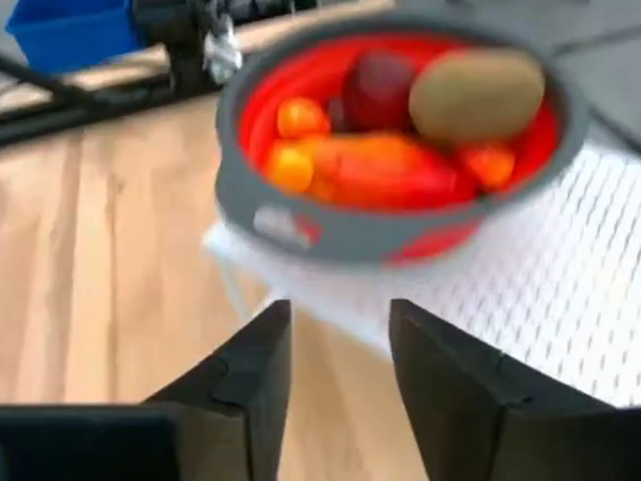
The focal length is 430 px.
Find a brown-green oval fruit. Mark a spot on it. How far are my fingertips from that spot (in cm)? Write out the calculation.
Where the fingertips would meet: pixel (339, 318), depth ≈ 10.9 cm
Brown-green oval fruit: pixel (477, 92), depth ≈ 22.5 cm
Forward = object depth - fingertip depth = 22.5 - 10.9 = 11.6 cm
Right of the fingertips ≈ 8.3 cm
Down from the fingertips ≈ -9.7 cm
Distance = √(forward² + right² + down²) = √(11.6² + 8.3² + (-9.7)²) = 17.2 cm
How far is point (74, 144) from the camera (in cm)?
62.3
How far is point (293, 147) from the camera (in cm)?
26.5
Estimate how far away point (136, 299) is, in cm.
44.2
